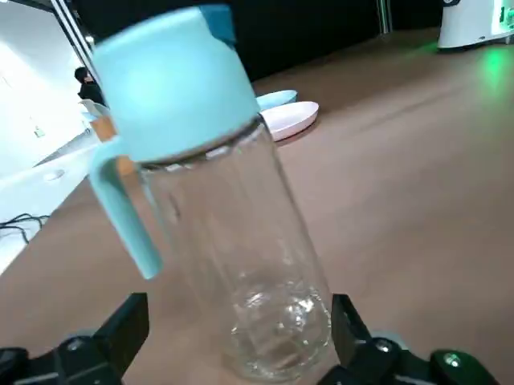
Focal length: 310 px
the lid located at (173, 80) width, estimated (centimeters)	5.8
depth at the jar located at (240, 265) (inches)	5.9
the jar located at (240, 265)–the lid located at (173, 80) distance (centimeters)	8.7
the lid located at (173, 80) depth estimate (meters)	0.119
